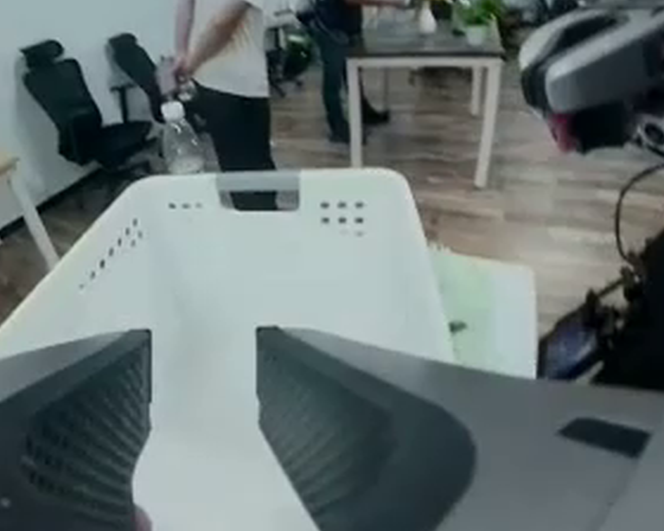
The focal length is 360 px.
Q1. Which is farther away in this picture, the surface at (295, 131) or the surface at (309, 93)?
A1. Of the surface at (295, 131) and the surface at (309, 93), the one with the larger depth is the surface at (309, 93).

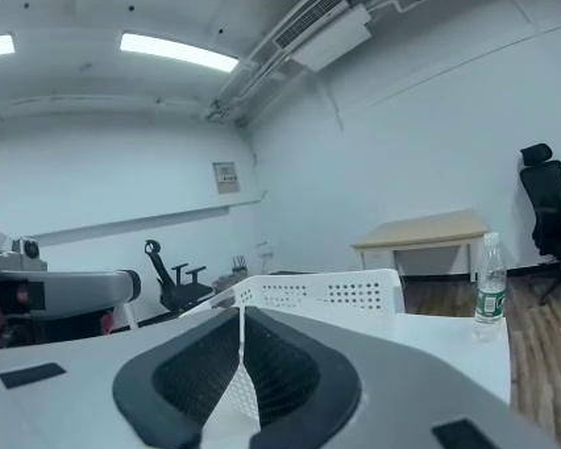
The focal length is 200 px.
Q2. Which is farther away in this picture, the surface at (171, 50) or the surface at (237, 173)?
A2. Of the surface at (171, 50) and the surface at (237, 173), the one with the larger depth is the surface at (237, 173).

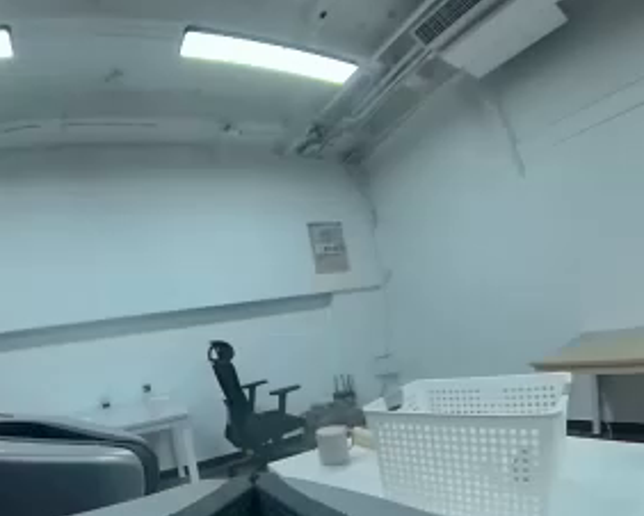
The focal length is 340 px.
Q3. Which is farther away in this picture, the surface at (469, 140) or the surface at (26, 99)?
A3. Of the surface at (469, 140) and the surface at (26, 99), the one with the larger depth is the surface at (469, 140).

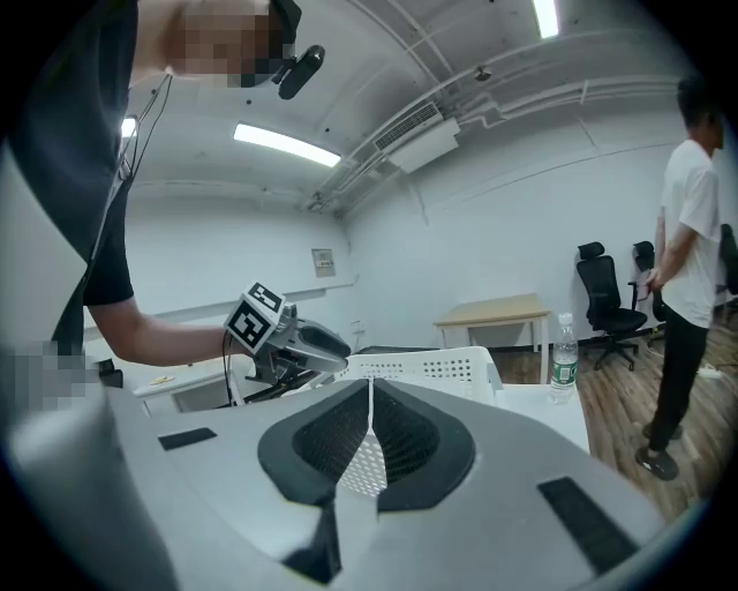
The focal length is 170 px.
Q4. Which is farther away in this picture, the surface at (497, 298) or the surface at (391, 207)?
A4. Of the surface at (497, 298) and the surface at (391, 207), the one with the larger depth is the surface at (391, 207).

